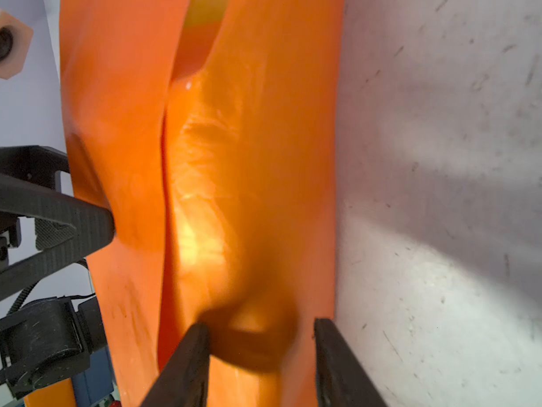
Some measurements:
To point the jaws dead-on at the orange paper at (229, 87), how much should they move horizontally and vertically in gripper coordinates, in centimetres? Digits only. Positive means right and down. (-0.8, -7.0)
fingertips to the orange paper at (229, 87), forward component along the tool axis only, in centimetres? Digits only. 1.6
